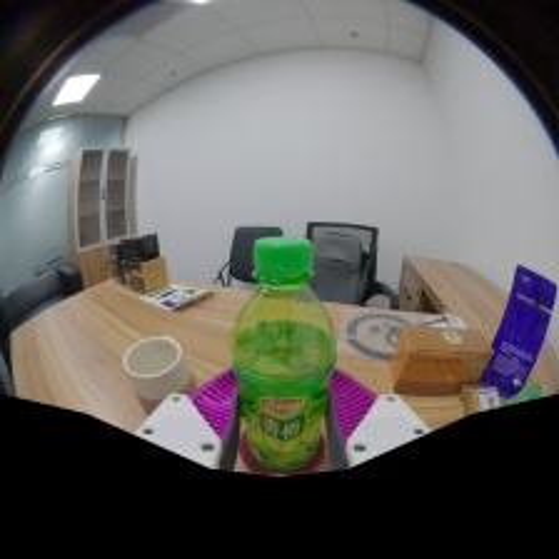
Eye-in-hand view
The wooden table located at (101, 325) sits 14.2 inches from the camera.
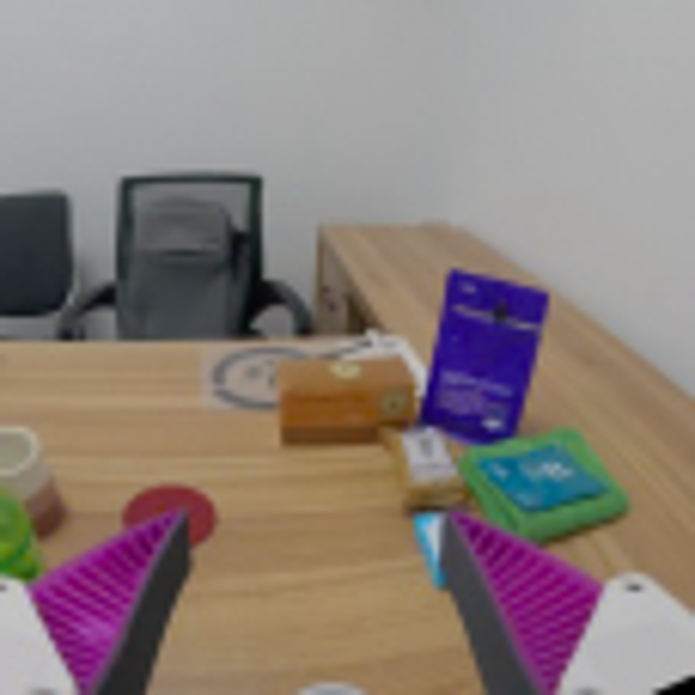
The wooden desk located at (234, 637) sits 14.3 inches from the camera.
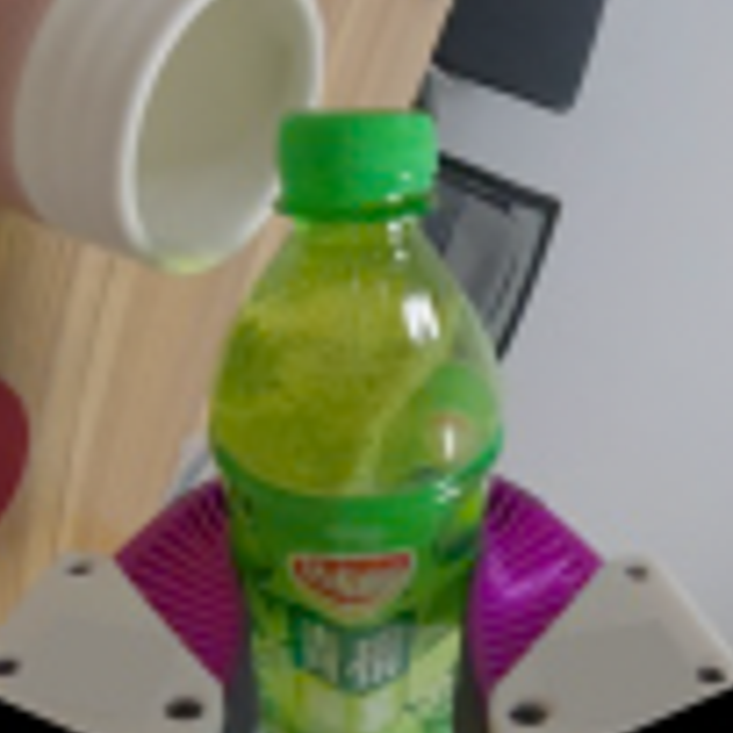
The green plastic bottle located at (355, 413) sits 3.6 inches from the camera.
